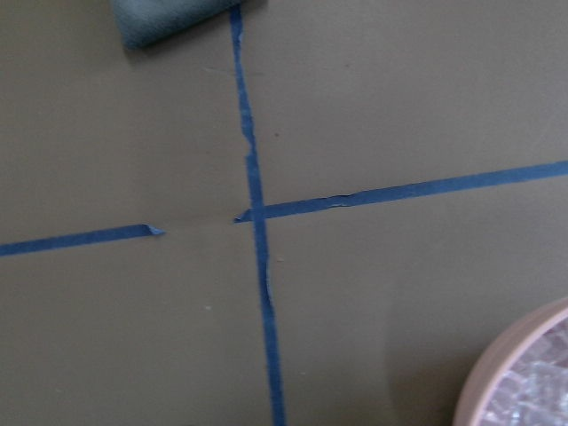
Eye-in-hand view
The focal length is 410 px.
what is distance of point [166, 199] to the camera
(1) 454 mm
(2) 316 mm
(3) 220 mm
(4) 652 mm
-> (2) 316 mm
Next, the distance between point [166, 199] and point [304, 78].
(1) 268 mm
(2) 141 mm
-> (2) 141 mm
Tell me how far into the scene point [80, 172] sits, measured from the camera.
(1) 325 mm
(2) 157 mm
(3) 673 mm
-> (1) 325 mm
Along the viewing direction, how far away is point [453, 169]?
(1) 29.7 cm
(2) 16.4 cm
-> (1) 29.7 cm
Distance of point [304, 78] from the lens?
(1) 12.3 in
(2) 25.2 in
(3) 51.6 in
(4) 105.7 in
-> (1) 12.3 in
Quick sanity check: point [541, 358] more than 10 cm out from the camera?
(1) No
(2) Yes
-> (2) Yes
